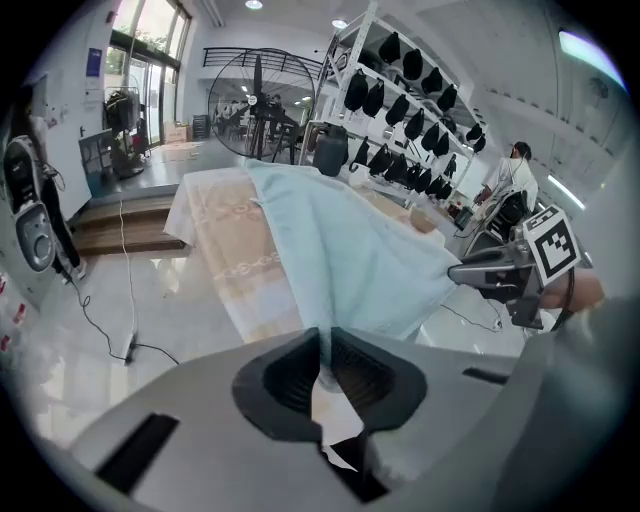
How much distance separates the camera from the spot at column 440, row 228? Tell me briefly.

The depth is 132 centimetres.

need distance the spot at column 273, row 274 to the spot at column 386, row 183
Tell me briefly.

The distance is about 145 centimetres.

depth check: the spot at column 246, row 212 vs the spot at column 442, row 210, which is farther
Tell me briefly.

The spot at column 442, row 210 is the more distant one.

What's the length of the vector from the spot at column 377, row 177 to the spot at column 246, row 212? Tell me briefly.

My estimate is 129 centimetres.

